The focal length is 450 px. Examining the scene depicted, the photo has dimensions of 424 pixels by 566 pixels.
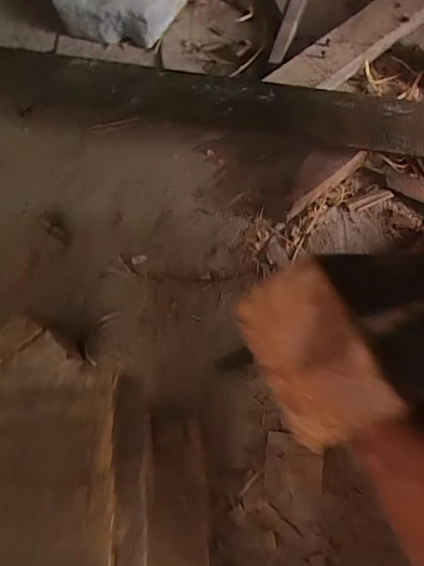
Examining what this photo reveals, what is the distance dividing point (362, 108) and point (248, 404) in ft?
1.185

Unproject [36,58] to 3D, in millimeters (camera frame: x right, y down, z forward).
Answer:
(-219, -281, 553)

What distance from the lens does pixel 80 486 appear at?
0.453 ft

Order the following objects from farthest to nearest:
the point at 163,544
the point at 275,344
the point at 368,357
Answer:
the point at 163,544, the point at 275,344, the point at 368,357

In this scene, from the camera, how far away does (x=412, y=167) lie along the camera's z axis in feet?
1.872

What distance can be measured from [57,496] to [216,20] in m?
0.703

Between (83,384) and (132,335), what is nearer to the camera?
(83,384)

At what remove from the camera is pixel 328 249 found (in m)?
0.552

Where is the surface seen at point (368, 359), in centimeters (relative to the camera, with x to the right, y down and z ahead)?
(4.4, 2.2, 12.6)

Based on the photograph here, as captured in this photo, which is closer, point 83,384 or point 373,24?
point 83,384

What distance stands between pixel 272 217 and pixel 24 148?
37.9 centimetres

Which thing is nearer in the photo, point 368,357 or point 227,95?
point 368,357

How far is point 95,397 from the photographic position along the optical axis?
143 millimetres

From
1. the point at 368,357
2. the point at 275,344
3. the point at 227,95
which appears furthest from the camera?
the point at 227,95

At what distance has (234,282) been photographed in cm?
54.8

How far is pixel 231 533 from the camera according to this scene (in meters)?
0.475

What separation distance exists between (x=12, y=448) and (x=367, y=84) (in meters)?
0.650

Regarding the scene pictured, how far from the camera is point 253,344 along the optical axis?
15.2 cm

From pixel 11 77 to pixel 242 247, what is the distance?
37.2 centimetres

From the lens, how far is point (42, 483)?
140mm

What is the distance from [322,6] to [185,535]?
2.405 feet

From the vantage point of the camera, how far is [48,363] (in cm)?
47.3

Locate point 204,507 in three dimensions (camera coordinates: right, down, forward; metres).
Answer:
(-0.007, 0.218, 0.446)
